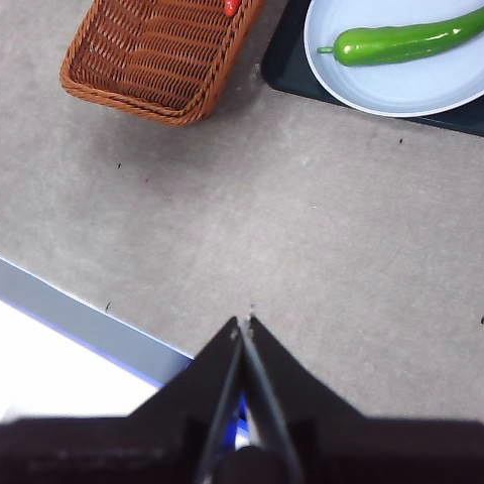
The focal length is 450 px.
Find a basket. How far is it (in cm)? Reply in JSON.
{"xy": [155, 59], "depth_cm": 51.8}
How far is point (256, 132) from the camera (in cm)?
46.1
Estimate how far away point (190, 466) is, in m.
0.062
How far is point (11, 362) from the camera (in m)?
0.518
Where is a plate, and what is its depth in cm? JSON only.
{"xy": [433, 85], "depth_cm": 40.4}
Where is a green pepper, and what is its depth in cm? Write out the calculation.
Position in the image: (363, 45)
Edges: (414, 25), (421, 58)
Size in pixels = sqrt((421 - 414)^2 + (58 - 25)^2) = 34 px
Actual size: about 2.8 cm
Distance from the camera = focal length * actual size / size in pixels = 450 * 2.8 / 34 = 37.1 cm
